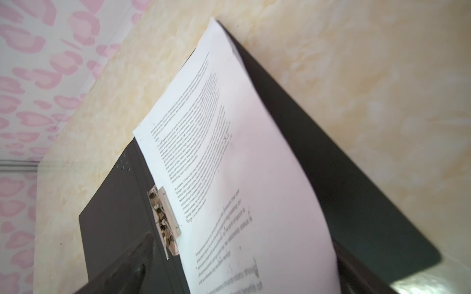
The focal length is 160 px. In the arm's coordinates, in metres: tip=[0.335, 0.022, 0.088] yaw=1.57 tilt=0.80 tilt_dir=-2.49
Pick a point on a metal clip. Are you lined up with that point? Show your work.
Metal clip: pixel (165, 222)
Going straight down, the gripper lands at: (274, 213)
Gap right in the image ≈ -0.155 m
Gap up in the image ≈ -0.027 m
Image right, in the arm's axes = (cos(yaw), sin(yaw)) = (cos(1.57), sin(1.57)) = (0.001, 1.000)
Image up, in the arm's axes = (-sin(yaw), cos(yaw)) = (-1.000, 0.001)
Move = gap right × image right + gap up × image up = -0.155 × (0.001, 1.000) + (-0.027) × (-1.000, 0.001) = (0.027, -0.155) m
New position = tip + move = (0.335, 0.022) + (0.027, -0.155) = (0.362, -0.133) m
Distance to move = √(0.027² + (-0.155)²) = 0.157 m
Lined up (within 0.02 m)? 0.157 ≥ 0.02, so no
